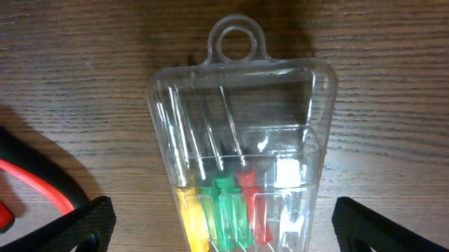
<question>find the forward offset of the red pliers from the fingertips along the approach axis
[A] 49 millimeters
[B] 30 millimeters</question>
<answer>[B]</answer>
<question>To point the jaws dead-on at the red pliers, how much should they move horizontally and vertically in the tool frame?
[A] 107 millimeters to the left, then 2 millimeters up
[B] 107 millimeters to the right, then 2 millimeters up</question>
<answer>[A]</answer>
